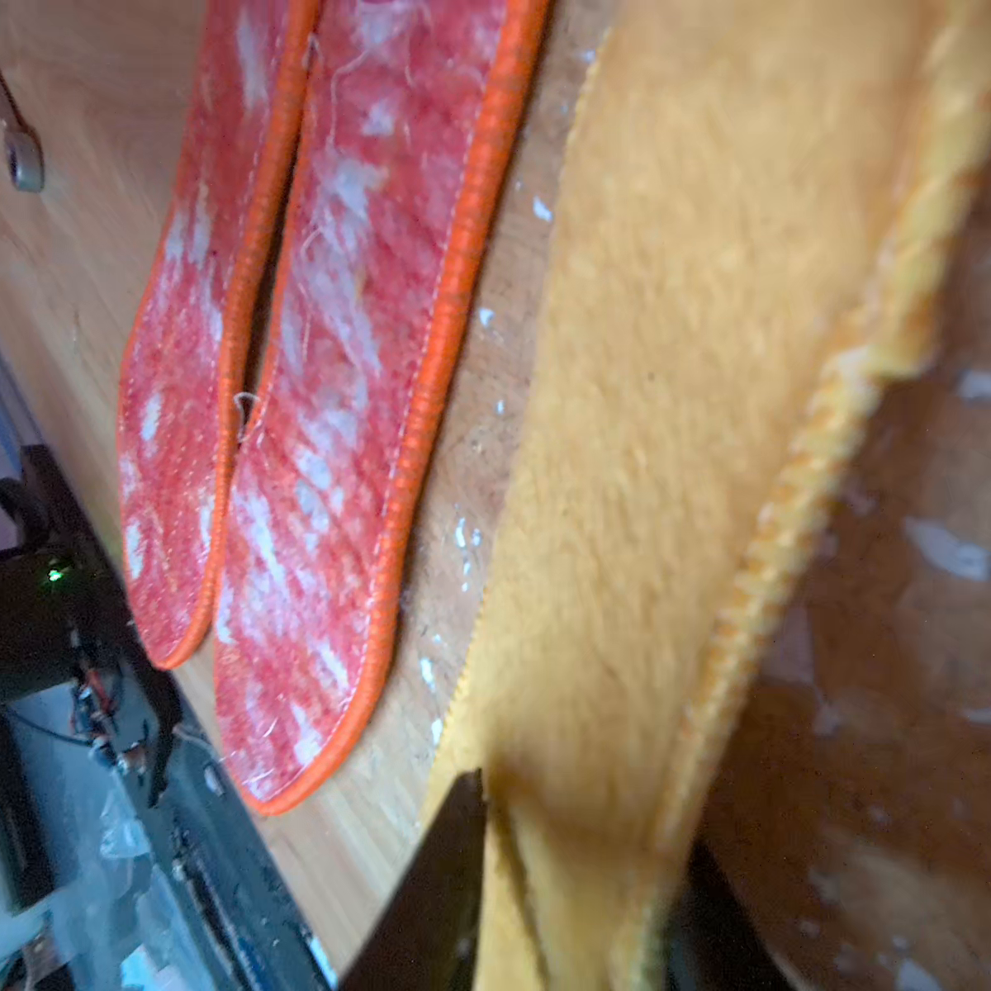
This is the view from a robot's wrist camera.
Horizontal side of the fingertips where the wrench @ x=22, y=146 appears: left
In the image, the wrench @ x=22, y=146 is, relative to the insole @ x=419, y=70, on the left.
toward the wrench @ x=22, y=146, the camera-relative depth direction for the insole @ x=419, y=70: farther
